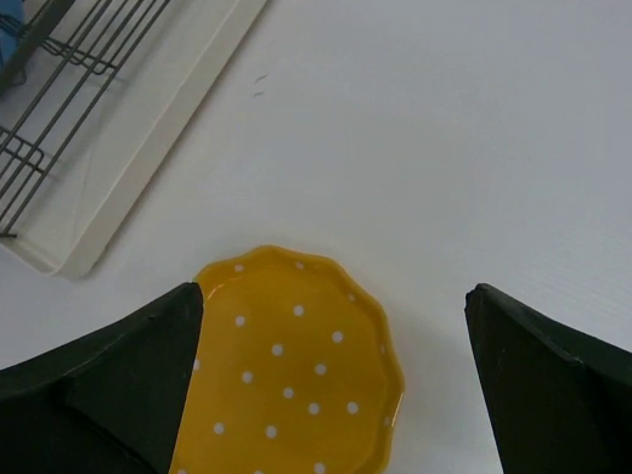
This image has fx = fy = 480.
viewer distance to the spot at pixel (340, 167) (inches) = 15
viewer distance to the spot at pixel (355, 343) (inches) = 13
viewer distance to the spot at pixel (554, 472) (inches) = 4
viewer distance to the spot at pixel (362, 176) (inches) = 15
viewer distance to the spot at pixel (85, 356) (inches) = 4
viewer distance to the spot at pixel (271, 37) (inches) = 18
